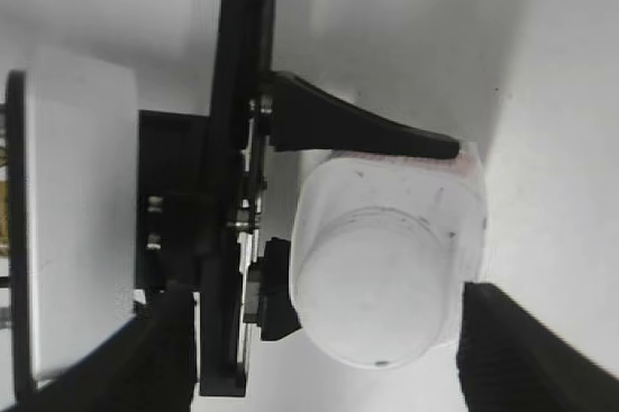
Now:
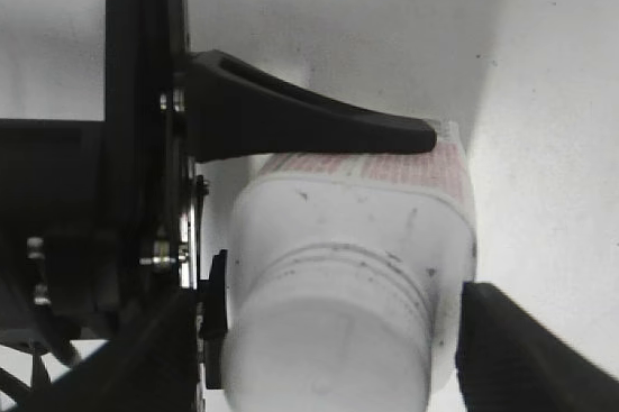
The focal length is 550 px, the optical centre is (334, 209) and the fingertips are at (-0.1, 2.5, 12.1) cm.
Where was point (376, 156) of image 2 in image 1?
[412, 157]
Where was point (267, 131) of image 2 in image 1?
[332, 132]
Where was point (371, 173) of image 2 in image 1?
[409, 164]
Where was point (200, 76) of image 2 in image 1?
[284, 87]
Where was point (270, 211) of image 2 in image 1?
[333, 184]
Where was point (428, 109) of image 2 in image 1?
[453, 131]
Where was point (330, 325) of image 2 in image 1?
[380, 254]
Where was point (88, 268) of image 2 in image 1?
[191, 222]
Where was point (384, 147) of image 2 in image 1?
[418, 153]
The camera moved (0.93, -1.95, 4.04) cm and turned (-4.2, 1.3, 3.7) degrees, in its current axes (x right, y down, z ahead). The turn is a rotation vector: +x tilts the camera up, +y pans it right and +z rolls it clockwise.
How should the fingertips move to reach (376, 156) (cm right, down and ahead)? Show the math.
Match in image 1: (412, 157)
Lens distortion: small
Corrected for the turn = (412, 157) rotated by (4.2, -1.3, -3.7) degrees = (395, 112)
Shift in y = 112 - 156 = -44 px
Pixels from centre = 112 - 209 = -97 px
Depth = (focal length × move down - pixels from centre × move ahead) / shift = (550 × (-1.95) - (-97) × 4.04) / (-44) = (-1072.5 - (-391.88)) / (-44) = -680.62 / (-44) = 15.5 cm
Right of the camera = (x - centre x) × depth / focal length = (376 - 334) × 15.5 / 550 = 1.2 cm
Down from the camera = (y - centre y) × depth / focal length = (156 - 209) × 15.5 / 550 = -1.5 cm
Offset = (right, down, depth) - fingertips = (1.2, -1.5, 15.5) - (-0.1, 2.5, 12.1) = (1.3, -4.0, 3.4) cm
Between the fingers? no
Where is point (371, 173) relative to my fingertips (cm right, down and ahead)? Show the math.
Match in image 1: (409, 164)
Lens distortion: small
Corrected for the turn = (409, 164) rotated by (4.2, -1.3, -3.7) degrees = (393, 119)
Shift in y = 119 - 173 = -54 px
Pixels from centre = 119 - 209 = -90 px
Depth = (focal length × move down - pixels from centre × move ahead) / shift = (550 × (-1.95) - (-90) × 4.04) / (-54) = (-1072.5 - (-363.6)) / (-54) = -708.9 / (-54) = 13.1 cm
Right of the camera = (x - centre x) × depth / focal length = (371 - 334) × 13.1 / 550 = 0.9 cm
Down from the camera = (y - centre y) × depth / focal length = (173 - 209) × 13.1 / 550 = -0.9 cm
Offset = (right, down, depth) - fingertips = (0.9, -0.9, 13.1) - (-0.1, 2.5, 12.1) = (1.0, -3.4, 1.0) cm
Between the fingers? no
